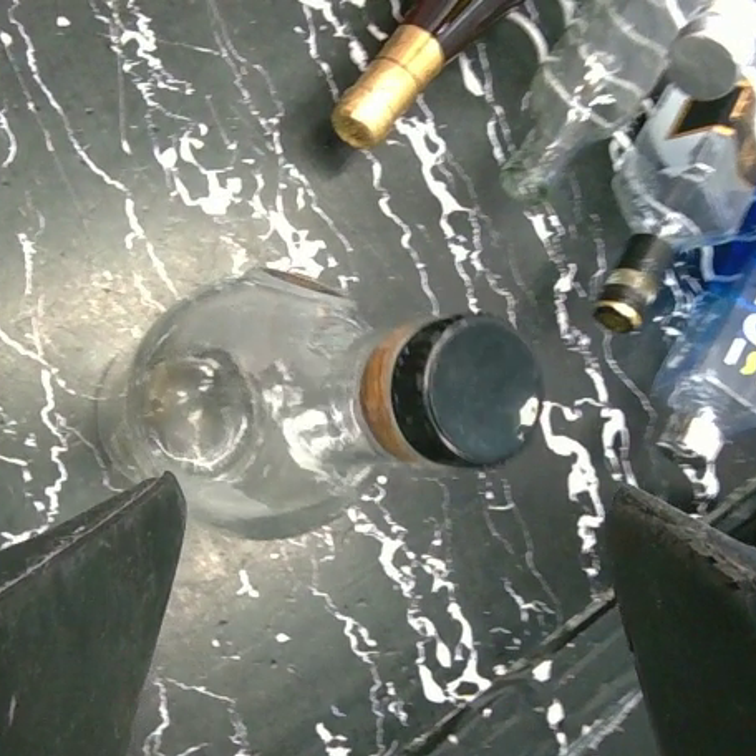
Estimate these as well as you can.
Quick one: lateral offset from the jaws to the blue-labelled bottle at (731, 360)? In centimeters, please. 20.6 centimeters to the right.
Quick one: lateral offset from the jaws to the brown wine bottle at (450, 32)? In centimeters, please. 2.8 centimeters to the right.
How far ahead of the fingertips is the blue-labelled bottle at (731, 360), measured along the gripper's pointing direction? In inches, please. About 8.6 inches.
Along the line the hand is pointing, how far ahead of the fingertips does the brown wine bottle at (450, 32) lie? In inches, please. About 12.0 inches.
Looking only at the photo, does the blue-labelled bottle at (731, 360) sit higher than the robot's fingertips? Yes.
